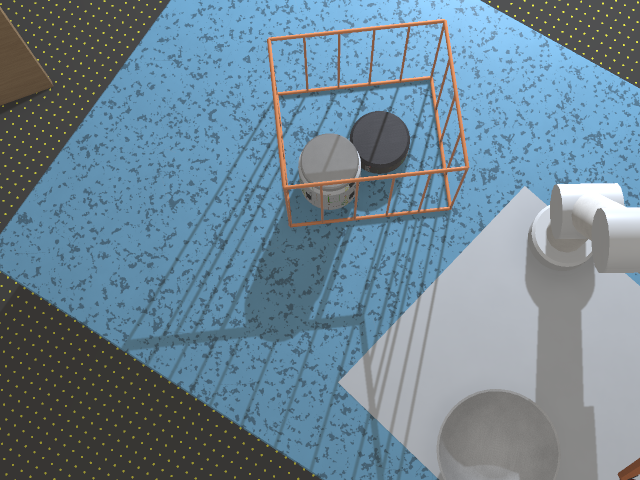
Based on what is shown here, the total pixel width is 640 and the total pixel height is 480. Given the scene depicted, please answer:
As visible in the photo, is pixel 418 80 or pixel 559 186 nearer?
pixel 559 186

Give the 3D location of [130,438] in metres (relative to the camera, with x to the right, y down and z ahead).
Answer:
(-0.374, 0.392, 1.944)

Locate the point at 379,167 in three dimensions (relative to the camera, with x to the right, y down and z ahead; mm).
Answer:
(83, -101, 1376)

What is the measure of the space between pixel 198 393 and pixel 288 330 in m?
0.148

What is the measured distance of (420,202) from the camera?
52.80 inches

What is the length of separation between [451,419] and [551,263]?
25.4cm

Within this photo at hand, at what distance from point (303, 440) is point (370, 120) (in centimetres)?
45.2

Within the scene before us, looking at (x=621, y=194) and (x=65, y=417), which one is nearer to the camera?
(x=621, y=194)

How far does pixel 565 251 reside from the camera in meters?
1.335

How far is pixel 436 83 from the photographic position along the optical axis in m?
1.439

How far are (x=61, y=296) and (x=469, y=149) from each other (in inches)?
24.09

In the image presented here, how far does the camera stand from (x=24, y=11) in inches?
85.56

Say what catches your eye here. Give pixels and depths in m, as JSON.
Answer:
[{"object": "can", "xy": [380, 141], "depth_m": 1.381}, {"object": "jar", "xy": [329, 166], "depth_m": 1.309}]

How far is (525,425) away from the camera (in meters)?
1.304

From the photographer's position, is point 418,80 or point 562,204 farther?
point 418,80

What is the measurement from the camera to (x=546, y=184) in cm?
140.0

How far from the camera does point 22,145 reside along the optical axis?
6.879 ft

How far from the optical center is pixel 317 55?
1452 millimetres
